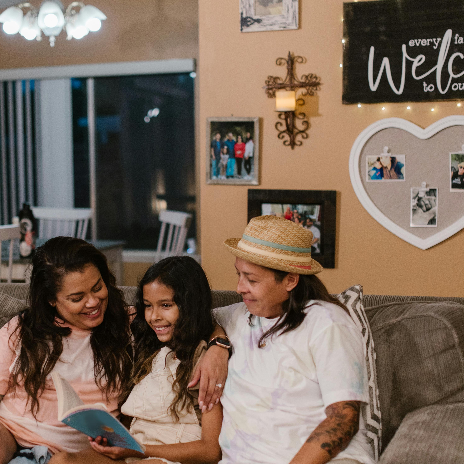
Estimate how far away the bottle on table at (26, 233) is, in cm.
445.7
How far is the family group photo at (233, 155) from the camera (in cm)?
327.3
